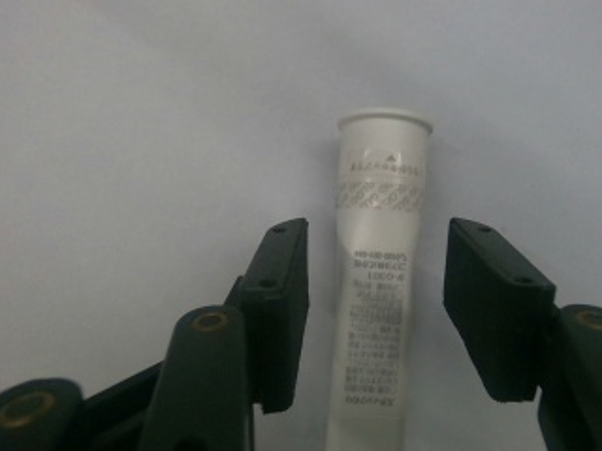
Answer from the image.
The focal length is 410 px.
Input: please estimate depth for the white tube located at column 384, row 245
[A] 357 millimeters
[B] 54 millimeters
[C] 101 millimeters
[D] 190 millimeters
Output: C
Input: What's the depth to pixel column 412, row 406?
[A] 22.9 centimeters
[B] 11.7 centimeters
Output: B
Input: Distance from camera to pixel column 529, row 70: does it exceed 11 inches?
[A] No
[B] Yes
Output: A
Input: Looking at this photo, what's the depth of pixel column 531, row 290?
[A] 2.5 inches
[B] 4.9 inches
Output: A
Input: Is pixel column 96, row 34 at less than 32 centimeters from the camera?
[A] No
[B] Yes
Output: B
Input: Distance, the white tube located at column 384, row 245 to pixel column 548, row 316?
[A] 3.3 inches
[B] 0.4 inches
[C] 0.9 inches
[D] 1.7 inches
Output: D
